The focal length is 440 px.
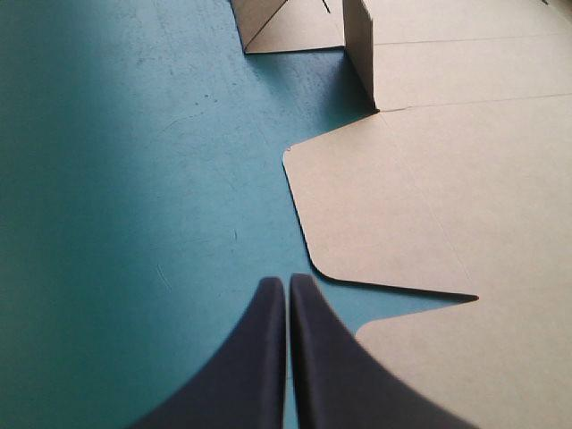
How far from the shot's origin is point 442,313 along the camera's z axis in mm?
279

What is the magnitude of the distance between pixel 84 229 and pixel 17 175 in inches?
2.89

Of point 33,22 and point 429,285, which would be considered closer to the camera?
point 429,285

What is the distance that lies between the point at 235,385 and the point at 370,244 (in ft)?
0.808

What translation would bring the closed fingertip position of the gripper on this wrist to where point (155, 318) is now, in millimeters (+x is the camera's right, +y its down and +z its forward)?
(-77, 43, 144)

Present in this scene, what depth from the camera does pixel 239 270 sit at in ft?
0.941

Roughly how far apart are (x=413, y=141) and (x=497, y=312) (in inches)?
5.96

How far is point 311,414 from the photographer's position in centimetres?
6.3

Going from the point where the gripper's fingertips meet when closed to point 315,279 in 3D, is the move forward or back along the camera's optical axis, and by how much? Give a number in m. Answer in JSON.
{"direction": "forward", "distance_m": 0.167}

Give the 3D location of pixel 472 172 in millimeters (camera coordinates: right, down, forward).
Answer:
(151, -16, 355)

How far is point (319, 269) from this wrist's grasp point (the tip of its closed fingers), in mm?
173

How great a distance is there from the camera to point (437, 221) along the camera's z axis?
0.323 metres

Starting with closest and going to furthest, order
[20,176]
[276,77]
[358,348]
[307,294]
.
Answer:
[358,348], [307,294], [20,176], [276,77]

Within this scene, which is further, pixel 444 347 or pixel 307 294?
pixel 444 347

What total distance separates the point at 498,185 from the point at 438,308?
12.6 cm

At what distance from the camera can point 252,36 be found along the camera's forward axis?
0.439 metres

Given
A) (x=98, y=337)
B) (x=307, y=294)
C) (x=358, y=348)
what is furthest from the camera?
(x=98, y=337)

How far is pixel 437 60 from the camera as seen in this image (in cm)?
44.8

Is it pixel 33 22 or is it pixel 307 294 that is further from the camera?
pixel 33 22

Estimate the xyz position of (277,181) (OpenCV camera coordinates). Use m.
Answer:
(-0.004, -0.008, 0.335)

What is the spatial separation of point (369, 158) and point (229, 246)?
0.451 feet

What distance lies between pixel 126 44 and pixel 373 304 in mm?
333

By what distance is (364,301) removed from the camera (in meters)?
0.280

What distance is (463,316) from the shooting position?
0.278m

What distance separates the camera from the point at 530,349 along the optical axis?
10.58 inches

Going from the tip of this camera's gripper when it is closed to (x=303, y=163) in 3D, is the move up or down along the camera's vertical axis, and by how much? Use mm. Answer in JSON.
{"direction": "up", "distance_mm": 55}

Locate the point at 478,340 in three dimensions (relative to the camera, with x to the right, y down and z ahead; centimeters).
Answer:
(11.8, 9.0, 26.9)
